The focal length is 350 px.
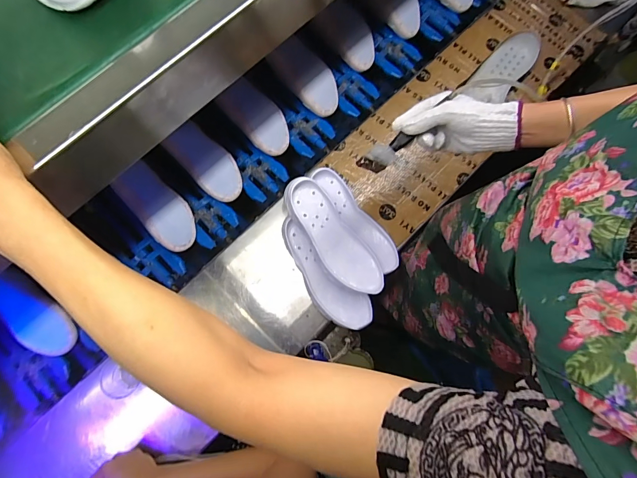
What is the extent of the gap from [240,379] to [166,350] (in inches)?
2.13

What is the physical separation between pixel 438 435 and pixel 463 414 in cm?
1.8

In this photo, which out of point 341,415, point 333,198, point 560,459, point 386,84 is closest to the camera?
point 560,459

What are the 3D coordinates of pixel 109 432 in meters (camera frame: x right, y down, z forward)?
(-0.362, 0.335, 0.612)

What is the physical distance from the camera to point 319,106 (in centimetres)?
75.7

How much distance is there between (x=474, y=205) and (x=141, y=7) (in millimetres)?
441

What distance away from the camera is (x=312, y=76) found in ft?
2.42

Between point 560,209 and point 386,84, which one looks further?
point 386,84

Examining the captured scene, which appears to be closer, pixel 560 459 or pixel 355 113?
pixel 560 459

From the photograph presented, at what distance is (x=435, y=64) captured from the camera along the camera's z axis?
0.76 meters

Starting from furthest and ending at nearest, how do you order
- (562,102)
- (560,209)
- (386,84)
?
(386,84), (562,102), (560,209)

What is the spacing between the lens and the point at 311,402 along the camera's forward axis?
21.8 centimetres

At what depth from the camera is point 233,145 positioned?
0.74 meters

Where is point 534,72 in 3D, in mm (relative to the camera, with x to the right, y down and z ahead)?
(462, -355, 755)

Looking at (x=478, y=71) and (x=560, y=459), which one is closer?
(x=560, y=459)

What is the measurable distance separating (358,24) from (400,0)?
0.363 ft

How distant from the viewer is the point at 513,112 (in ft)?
1.45

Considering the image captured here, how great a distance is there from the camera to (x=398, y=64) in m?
0.79

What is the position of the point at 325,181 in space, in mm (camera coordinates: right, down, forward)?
(13, -110, 679)

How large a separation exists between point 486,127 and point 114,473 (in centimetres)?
72.9

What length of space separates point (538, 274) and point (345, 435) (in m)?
0.16

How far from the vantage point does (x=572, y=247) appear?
0.730 ft

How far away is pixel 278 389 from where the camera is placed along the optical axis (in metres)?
0.23
